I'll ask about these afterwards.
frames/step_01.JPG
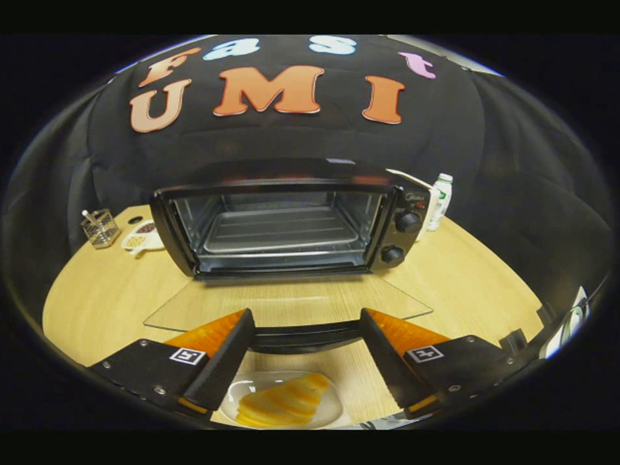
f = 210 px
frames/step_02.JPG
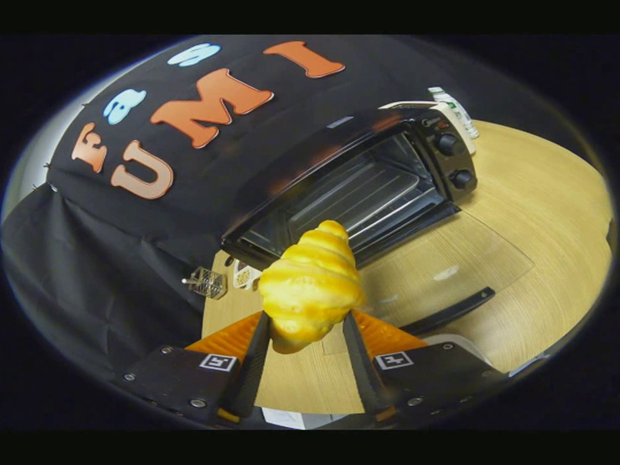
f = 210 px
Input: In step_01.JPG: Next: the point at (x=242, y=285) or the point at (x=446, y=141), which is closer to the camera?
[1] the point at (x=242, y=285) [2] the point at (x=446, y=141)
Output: 1
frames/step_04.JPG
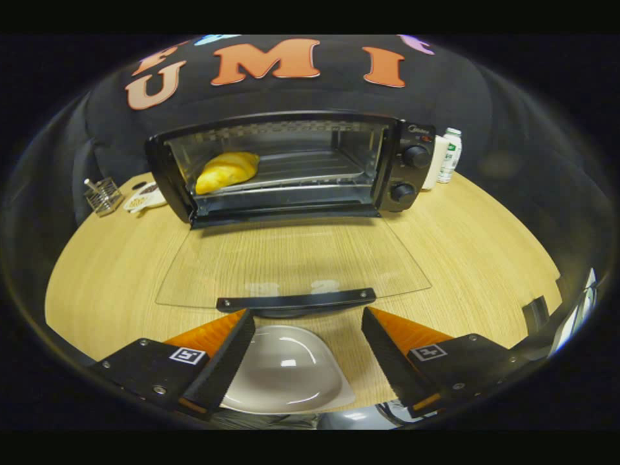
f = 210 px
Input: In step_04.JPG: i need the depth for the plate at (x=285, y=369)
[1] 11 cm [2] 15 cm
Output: 2
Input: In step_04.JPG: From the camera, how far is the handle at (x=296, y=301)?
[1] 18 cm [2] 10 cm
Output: 1
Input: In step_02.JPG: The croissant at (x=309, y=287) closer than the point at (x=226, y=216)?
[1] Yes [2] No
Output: 1
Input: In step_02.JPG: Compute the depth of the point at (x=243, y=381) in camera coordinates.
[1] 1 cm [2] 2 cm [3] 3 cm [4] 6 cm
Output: 4
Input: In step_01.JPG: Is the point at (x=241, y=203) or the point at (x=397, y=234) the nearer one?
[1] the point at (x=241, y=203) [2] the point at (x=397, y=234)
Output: 2
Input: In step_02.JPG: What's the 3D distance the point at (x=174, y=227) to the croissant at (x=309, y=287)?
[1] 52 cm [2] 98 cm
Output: 2
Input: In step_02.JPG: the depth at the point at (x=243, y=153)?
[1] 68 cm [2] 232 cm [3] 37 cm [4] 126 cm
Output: 1
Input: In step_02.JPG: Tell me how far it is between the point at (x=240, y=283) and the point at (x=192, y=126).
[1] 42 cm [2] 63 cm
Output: 2
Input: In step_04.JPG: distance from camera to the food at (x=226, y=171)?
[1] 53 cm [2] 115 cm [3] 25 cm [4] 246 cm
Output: 3
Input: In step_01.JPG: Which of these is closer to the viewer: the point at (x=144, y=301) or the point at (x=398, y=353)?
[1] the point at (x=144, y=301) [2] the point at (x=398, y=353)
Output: 2
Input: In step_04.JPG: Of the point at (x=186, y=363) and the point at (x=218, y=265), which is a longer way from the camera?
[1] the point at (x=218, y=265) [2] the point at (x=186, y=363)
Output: 1
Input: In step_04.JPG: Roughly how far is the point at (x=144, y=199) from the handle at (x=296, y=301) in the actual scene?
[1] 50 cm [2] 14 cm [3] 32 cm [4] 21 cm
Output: 1
